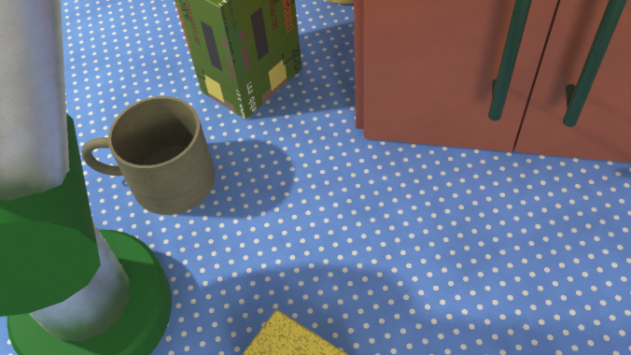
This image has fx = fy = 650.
1. Identify the one closer to the camera: the surface at (225, 172) or the surface at (21, 165).
the surface at (21, 165)
2. Depth to the box seen at (240, 21), please. [meters] Roughly is fine.
0.60 metres
3. Estimate the camera's range to the mug seen at (156, 143). [meters] Roughly is fine.
0.66 metres
4. What's the distance from my viewpoint to the surface at (466, 338) in meters? Roughly is fine.
0.54 metres
